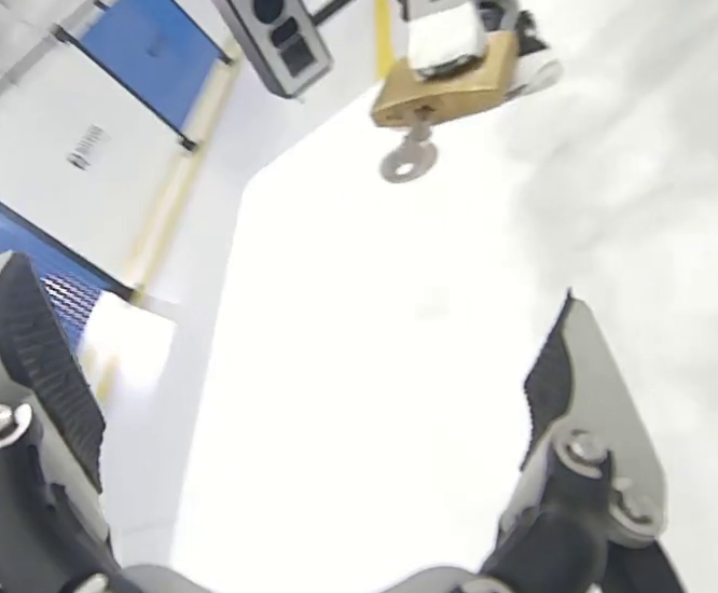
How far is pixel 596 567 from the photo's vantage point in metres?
0.075

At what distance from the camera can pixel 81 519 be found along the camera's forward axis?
0.237 ft

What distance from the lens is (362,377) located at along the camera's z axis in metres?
0.421

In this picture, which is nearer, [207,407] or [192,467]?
[192,467]

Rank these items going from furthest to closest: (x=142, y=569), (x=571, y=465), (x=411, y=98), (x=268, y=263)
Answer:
(x=268, y=263), (x=411, y=98), (x=571, y=465), (x=142, y=569)

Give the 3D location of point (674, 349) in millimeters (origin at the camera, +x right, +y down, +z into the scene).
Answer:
(169, 29, 289)

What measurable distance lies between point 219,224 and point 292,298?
2239 millimetres

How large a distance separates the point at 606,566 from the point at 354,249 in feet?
1.494

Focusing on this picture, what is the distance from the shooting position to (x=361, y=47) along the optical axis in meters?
2.782

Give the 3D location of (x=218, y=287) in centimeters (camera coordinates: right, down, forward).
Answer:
(-62.7, -4.0, 226.1)

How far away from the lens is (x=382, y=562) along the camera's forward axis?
0.321 metres

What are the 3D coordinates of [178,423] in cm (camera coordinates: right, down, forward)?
(-64.7, 45.6, 181.5)

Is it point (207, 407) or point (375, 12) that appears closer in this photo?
point (207, 407)

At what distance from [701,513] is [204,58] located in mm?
4704

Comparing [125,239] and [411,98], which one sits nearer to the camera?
[411,98]

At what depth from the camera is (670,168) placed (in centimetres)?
35.3

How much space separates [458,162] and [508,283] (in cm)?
16.8

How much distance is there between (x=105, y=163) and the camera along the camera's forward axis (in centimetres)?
294.6

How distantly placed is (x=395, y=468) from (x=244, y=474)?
15.5cm

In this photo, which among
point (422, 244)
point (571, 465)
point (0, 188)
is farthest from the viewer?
point (0, 188)

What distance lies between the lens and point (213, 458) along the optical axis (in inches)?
18.91

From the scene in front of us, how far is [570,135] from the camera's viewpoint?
427 millimetres

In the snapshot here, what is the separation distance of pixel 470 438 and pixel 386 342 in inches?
4.61
